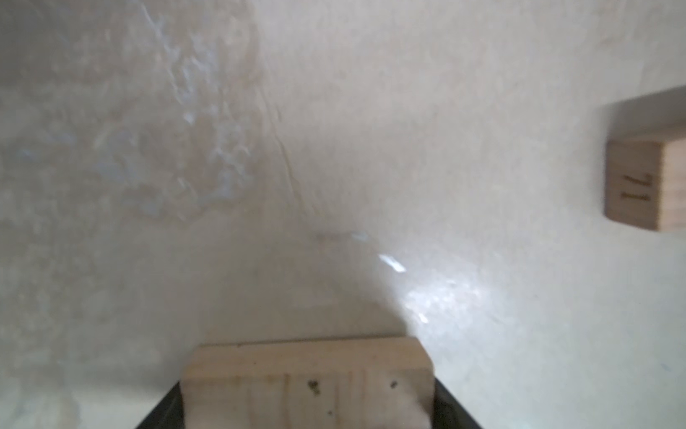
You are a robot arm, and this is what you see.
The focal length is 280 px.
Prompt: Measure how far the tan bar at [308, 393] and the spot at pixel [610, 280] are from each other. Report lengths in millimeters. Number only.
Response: 110

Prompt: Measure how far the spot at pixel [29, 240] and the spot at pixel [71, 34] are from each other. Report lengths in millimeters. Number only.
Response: 59

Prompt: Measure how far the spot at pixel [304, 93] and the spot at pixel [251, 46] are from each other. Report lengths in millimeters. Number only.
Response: 18

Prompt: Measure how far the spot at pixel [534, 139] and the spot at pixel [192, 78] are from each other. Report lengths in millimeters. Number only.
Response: 104

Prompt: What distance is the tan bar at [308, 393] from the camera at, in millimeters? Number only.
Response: 83

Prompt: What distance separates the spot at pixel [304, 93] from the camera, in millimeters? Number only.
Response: 80

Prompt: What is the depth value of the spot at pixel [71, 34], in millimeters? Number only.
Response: 66

